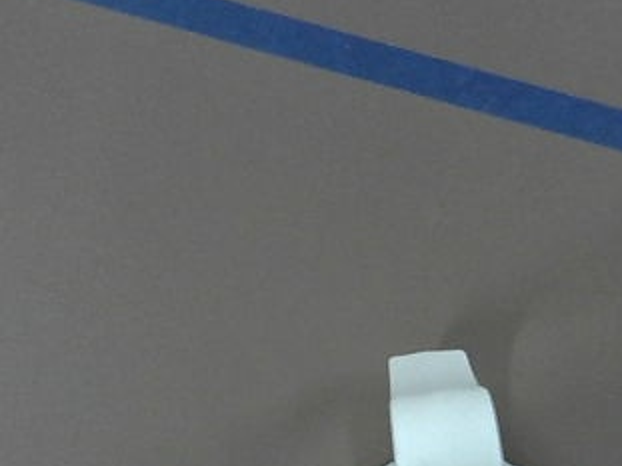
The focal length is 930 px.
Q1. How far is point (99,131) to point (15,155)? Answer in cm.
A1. ~2.3 cm

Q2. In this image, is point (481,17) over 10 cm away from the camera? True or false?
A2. True

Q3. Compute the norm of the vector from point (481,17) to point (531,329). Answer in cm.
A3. ~7.9 cm

